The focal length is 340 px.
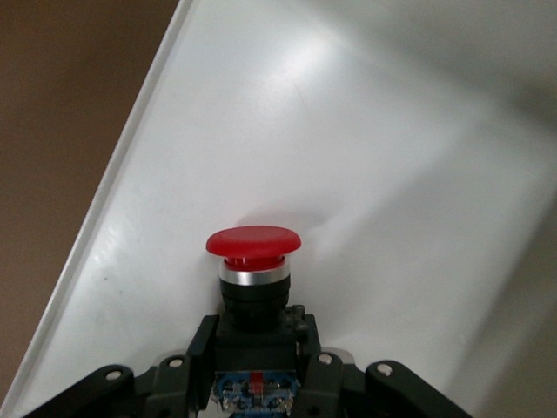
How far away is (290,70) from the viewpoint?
159 mm

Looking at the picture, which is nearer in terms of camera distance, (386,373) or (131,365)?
(386,373)

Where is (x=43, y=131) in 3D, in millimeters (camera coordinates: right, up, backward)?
(-116, 39, -163)

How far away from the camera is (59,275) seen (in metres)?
0.167

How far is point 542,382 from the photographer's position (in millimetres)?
168

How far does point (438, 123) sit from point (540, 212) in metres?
0.069

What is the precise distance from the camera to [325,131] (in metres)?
0.163

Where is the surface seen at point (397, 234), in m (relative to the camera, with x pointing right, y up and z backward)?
(0.059, -0.012, -0.169)

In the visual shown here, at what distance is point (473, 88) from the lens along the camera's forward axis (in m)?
0.163

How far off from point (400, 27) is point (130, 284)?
18.1cm

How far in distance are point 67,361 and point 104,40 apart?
0.161 meters

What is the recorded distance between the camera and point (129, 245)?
16.6cm

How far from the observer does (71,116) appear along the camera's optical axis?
6.37 inches

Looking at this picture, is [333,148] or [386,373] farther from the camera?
[333,148]

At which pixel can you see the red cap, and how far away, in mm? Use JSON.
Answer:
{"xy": [253, 245], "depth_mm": 131}

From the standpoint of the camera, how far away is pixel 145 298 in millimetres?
168

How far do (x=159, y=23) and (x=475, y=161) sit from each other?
0.166 meters

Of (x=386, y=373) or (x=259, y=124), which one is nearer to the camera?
(x=386, y=373)
